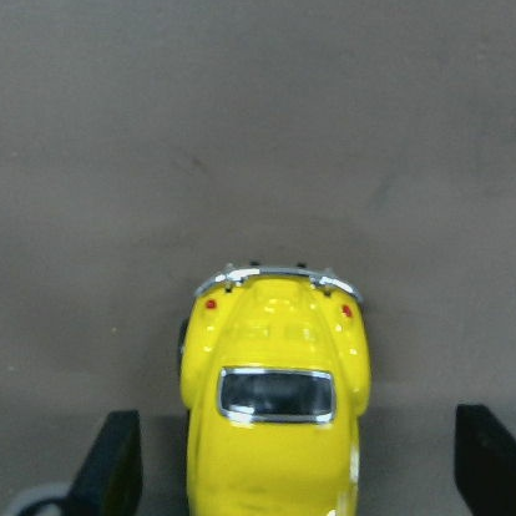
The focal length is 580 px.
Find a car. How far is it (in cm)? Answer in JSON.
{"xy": [276, 367], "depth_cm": 12.6}
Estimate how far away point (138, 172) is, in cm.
15.2
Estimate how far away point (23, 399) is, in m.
0.17
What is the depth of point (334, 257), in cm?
15.4
